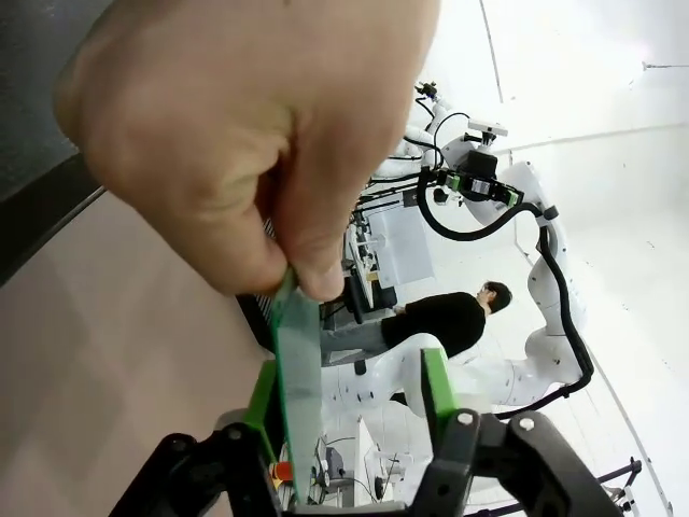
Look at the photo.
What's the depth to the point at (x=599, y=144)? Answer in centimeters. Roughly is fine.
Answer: 397 centimeters
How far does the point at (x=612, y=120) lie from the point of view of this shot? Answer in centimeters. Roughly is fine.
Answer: 376 centimeters
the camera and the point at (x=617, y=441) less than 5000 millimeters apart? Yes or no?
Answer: yes
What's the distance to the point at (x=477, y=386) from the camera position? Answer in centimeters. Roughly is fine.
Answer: 80 centimeters
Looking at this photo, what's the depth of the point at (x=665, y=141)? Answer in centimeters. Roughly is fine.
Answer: 379 centimeters
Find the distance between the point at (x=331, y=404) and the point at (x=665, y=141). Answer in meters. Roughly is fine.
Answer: 5.64 meters
